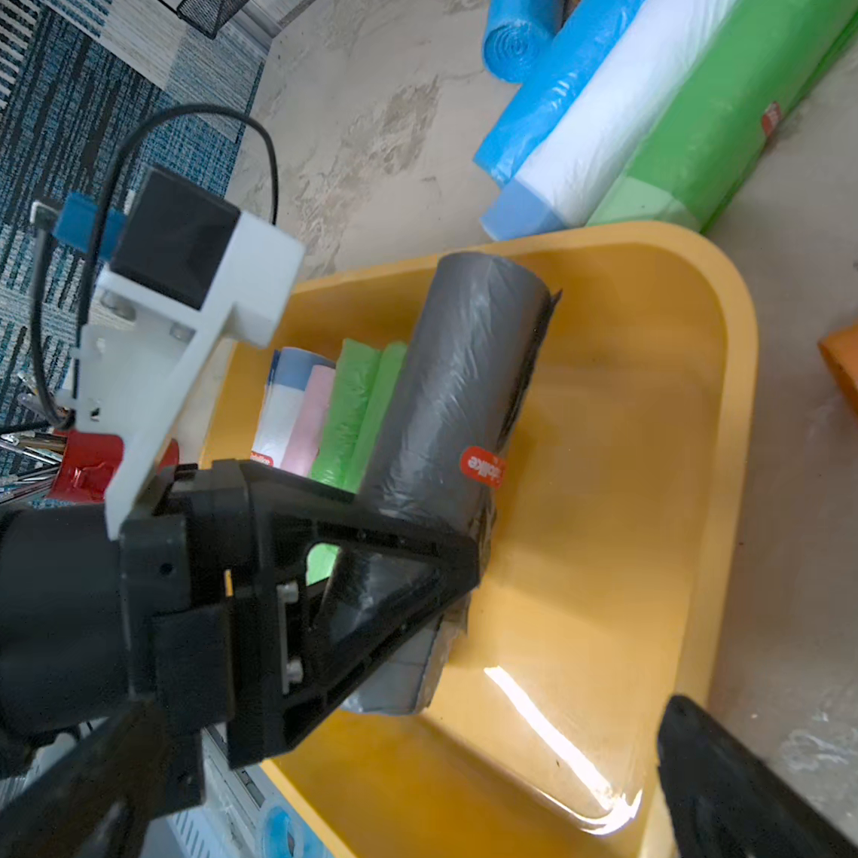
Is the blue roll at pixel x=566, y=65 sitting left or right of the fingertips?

right

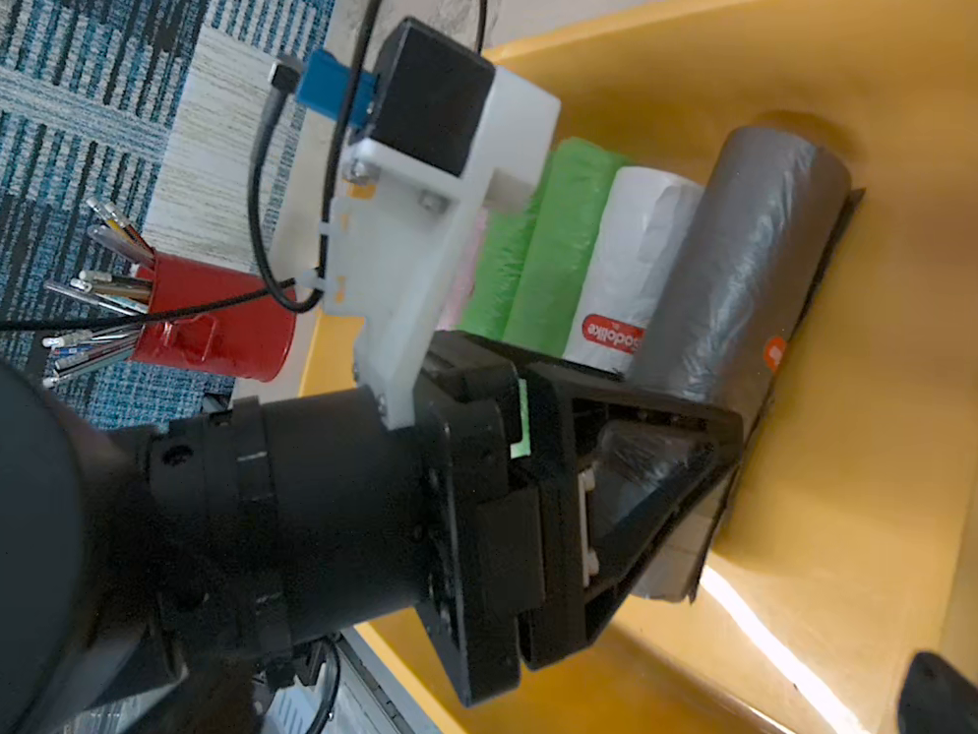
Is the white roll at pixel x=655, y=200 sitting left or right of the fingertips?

right

